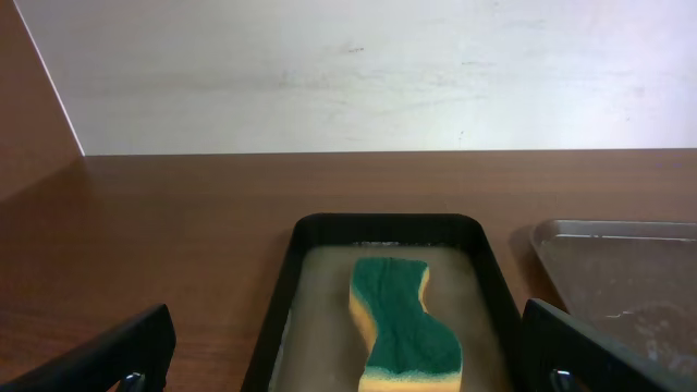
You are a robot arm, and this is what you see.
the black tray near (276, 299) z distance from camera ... 29.1 centimeters.
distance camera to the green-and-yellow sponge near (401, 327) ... 25.8 centimeters.
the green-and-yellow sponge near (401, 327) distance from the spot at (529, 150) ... 47.5 centimeters.
